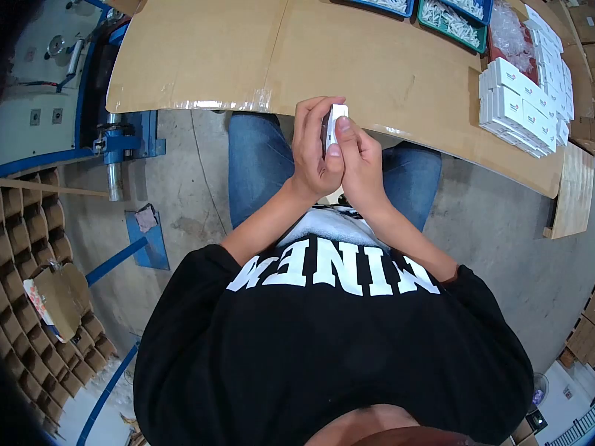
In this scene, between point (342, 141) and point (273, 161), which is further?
point (273, 161)

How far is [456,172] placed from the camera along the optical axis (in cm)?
117.9

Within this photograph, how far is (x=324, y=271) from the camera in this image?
245 millimetres

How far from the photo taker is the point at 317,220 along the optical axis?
34.0 cm

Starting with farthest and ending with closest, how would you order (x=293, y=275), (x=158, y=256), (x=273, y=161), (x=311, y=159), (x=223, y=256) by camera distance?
(x=158, y=256) → (x=273, y=161) → (x=223, y=256) → (x=311, y=159) → (x=293, y=275)

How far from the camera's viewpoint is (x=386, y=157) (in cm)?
65.0

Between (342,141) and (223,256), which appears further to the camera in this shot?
(223,256)

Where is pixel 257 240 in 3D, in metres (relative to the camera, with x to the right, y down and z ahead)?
(-0.061, 0.028, 0.349)

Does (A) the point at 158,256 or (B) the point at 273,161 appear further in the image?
(A) the point at 158,256

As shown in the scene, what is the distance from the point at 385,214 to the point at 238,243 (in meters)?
0.228

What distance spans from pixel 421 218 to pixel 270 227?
421mm

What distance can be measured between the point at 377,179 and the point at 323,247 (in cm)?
11.3

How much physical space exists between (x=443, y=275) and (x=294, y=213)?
0.880ft

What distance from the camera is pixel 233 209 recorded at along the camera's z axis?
21.22 inches

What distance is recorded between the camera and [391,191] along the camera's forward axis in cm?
52.5

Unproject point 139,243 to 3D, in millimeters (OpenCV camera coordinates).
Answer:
(-1176, 160, 1395)

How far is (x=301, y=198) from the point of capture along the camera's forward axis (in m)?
0.337

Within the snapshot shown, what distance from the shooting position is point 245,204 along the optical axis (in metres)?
0.506

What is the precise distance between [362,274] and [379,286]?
0.026 m

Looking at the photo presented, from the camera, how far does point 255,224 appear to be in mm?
353

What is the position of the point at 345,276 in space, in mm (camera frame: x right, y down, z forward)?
(54, 61, 253)

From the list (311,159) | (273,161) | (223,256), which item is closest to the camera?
(311,159)

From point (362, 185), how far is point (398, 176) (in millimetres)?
325
